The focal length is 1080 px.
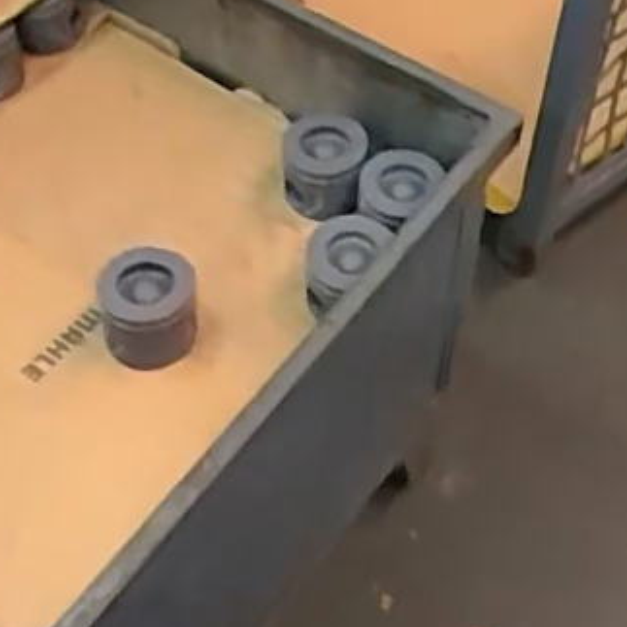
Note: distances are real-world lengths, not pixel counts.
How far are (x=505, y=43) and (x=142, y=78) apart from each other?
963 mm

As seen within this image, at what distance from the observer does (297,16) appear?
1.13m

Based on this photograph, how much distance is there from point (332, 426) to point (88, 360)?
0.791ft

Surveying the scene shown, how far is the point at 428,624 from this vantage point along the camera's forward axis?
1485mm

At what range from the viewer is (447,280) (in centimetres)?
110.3

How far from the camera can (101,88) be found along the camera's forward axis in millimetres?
1273

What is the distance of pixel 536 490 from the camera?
61.44 inches

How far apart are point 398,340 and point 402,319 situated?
0.02m

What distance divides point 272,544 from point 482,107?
1.673 feet

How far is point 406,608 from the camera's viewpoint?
4.915ft

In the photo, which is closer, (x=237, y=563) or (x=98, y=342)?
(x=98, y=342)

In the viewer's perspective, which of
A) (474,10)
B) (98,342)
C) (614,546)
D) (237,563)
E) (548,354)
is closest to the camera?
(98,342)

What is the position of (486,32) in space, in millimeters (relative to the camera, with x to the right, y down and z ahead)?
(333, -545, 2044)

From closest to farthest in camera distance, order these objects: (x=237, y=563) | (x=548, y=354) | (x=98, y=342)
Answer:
(x=98, y=342) < (x=237, y=563) < (x=548, y=354)

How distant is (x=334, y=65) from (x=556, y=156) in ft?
2.01

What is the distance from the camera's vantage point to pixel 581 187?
162.9 centimetres

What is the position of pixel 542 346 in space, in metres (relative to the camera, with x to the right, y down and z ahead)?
(0.367, 0.053, 1.714)

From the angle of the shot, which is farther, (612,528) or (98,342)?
(612,528)

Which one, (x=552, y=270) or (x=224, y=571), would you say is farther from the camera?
(x=552, y=270)

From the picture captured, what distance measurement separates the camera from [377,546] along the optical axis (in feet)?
5.04

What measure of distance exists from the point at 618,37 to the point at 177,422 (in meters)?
0.82

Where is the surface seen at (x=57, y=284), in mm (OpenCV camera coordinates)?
(-259, -30, 1121)

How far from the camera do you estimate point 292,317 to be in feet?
3.59
